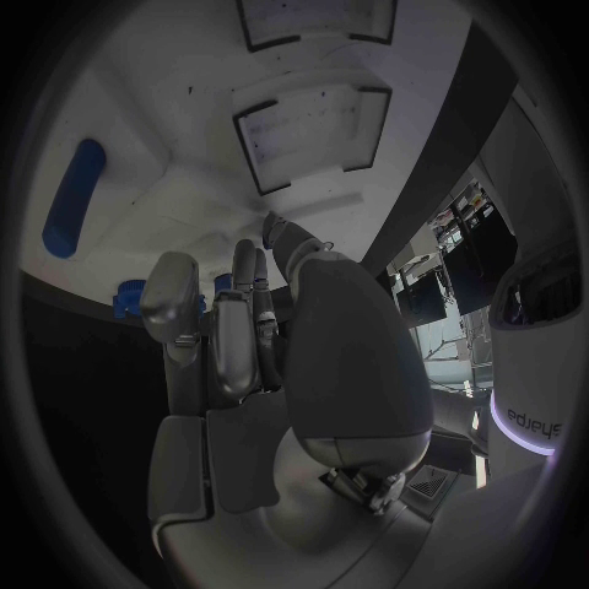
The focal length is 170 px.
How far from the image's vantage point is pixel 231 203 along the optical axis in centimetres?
10.5

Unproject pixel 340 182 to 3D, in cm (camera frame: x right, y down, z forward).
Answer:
(3.8, -6.9, 11.2)

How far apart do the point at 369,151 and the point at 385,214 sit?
116mm

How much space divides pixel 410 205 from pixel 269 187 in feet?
0.605

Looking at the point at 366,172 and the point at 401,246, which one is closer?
the point at 366,172

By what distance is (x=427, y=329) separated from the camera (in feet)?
10.066

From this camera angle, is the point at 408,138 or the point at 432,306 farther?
the point at 432,306

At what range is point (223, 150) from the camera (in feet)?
0.234

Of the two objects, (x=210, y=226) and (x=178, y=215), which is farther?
(x=210, y=226)

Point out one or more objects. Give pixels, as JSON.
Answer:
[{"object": "cylinder", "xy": [74, 196]}]

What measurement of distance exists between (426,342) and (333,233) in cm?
449.7

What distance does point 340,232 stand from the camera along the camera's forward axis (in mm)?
168

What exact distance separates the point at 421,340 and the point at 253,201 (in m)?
4.614

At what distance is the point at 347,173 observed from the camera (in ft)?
0.345

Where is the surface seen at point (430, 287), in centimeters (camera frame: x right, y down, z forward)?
(136.1, -5.1, 127.3)

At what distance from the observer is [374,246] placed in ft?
0.796

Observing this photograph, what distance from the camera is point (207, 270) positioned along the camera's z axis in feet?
0.525

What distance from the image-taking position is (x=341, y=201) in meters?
0.128
